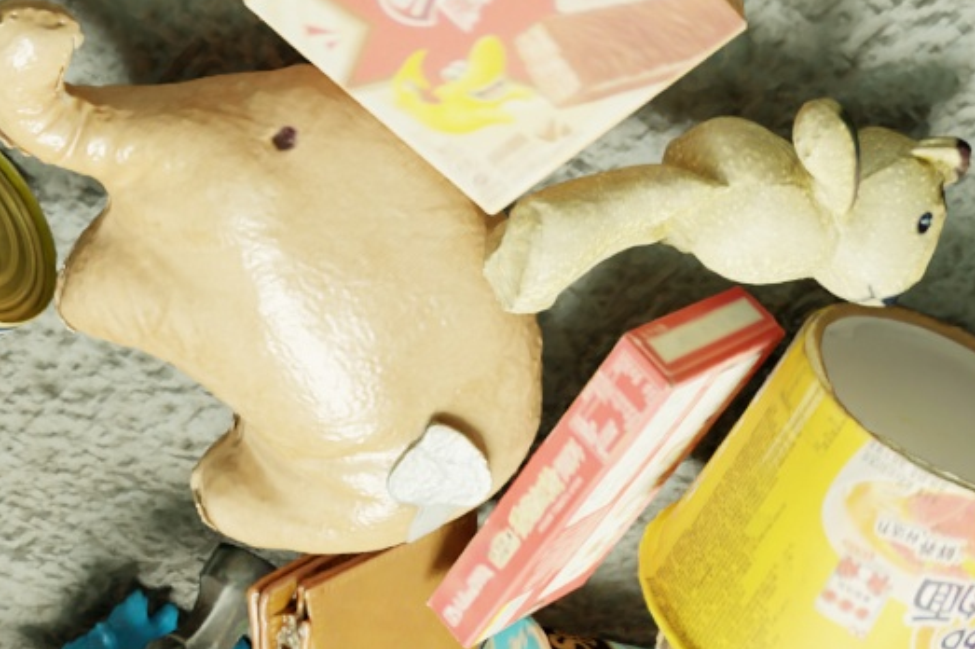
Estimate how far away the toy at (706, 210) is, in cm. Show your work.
Edges: (500, 223), (946, 213)
Actual span ≈ 13.6 cm
Apparent span = √((946 - 500)² + (223 - 213)²) = 446 px
Focal length ≈ 1710 px
Distance from the camera = focal length · actual span / apparent span = 1710 · 13.6 / 446 = 52.1 cm
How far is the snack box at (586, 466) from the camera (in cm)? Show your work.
Edges: (742, 289), (458, 644)
Actual span ≈ 16.3 cm
Apparent span = √((742 - 458)² + (644 - 289)²) = 455 px
Distance from the camera = focal length · actual span / apparent span = 1710 · 16.3 / 455 = 61.3 cm
